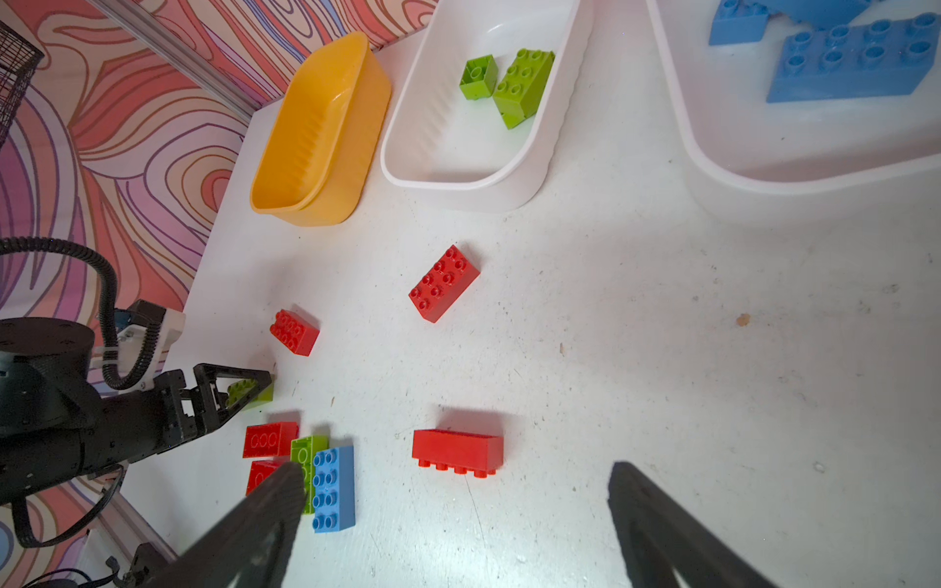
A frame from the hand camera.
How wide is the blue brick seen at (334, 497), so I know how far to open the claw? About 0.037 m
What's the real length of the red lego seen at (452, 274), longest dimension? About 0.062 m
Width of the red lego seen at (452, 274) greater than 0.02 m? Yes
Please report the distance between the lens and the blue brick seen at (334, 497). About 0.294 m
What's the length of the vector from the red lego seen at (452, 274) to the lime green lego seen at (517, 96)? About 0.156 m
